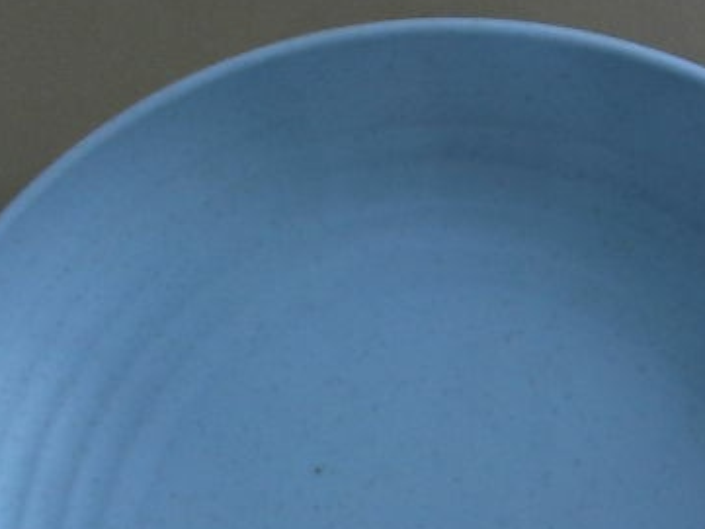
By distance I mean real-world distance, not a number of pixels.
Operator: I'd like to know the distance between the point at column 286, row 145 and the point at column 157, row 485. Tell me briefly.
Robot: Somewhere around 7.6 cm.
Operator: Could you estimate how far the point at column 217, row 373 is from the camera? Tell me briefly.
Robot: Close to 19.0 cm.
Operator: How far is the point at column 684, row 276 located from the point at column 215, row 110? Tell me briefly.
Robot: ~9.4 cm
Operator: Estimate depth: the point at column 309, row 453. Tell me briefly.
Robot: Around 18.8 cm.
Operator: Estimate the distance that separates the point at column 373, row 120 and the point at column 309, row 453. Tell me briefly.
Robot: They're about 7.0 cm apart.
